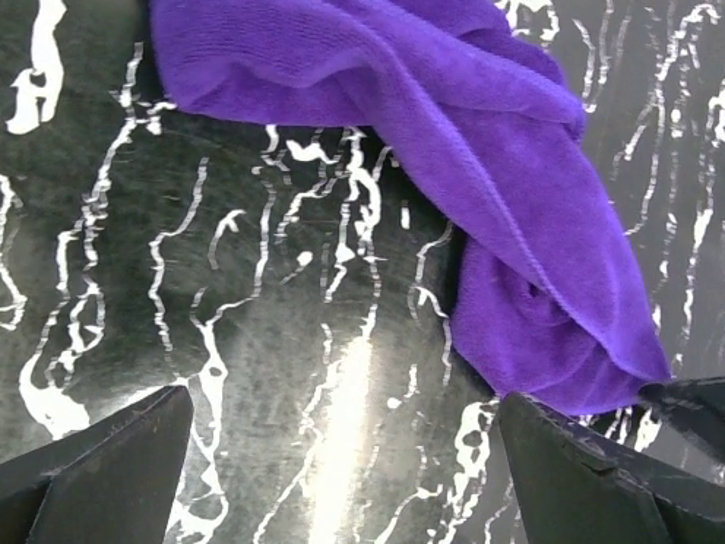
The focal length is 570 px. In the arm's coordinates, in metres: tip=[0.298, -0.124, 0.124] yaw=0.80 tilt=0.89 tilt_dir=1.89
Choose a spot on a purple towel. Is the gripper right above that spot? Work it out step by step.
Purple towel: at (414, 57)
Going straight down, the gripper lands at: (215, 348)
Gap right in the picture ≈ 0.065 m
Gap up in the picture ≈ 0.119 m
Picture right, in the arm's axes = (cos(yaw), sin(yaw)) = (cos(0.80), sin(0.80)) = (0.697, 0.717)
Picture up, in the arm's axes = (-sin(yaw), cos(yaw)) = (-0.717, 0.697)
Move = gap right * picture right + gap up * picture up = 0.065 * (0.697, 0.717) + 0.119 * (-0.717, 0.697) = (-0.040, 0.130) m
Goal = tip + move = (0.298, -0.124) + (-0.040, 0.130) = (0.258, 0.006) m
Length of the move = sqrt((-0.040)^2 + 0.130^2) = 0.136 m
Lined up (within 0.02 m)? 0.136 >= 0.02, so no
